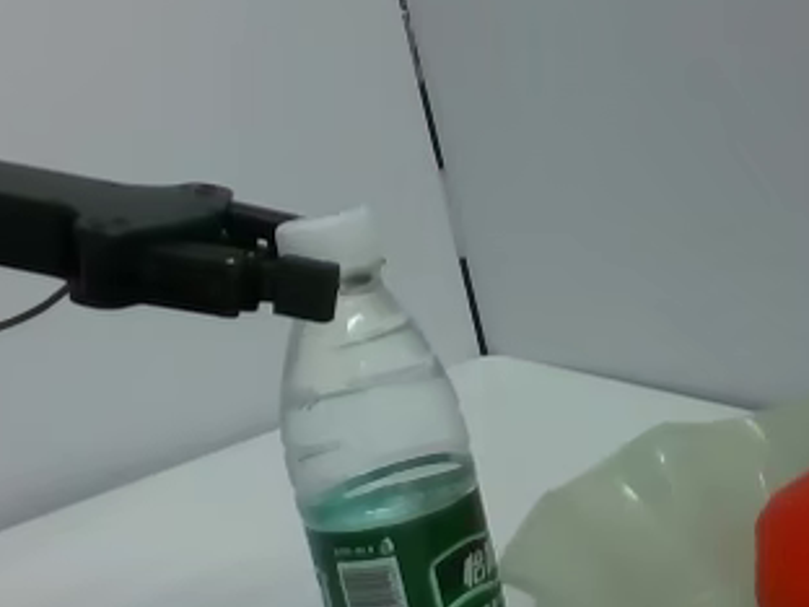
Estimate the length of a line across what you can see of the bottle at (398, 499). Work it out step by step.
True span ~ 5.6 cm
Edge pixels: (305, 521), (475, 482)
Apparent span = sqrt((475 - 305)**2 + (521 - 482)**2) = 174 px
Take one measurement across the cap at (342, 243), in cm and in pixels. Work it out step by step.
True span ~ 2.8 cm
Edge pixels: (290, 254), (376, 237)
Apparent span = sqrt((376 - 290)**2 + (254 - 237)**2) = 88 px
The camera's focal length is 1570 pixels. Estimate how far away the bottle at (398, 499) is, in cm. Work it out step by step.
Distance = focal length * true span / apparent span = 1570 * 5.6 / 174 = 50.5 cm
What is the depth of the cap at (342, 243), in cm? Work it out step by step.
Distance = focal length * true span / apparent span = 1570 * 2.8 / 88 = 50.0 cm
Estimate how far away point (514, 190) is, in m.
0.938
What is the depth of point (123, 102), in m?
0.912
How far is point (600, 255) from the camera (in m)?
0.885
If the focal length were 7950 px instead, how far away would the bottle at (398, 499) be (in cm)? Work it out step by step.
Distance = focal length * true span / apparent span = 7950 * 5.6 / 174 = 255.9 cm
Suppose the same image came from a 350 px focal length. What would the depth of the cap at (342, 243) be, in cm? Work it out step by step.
Distance = focal length * true span / apparent span = 350 * 2.8 / 88 = 11.1 cm
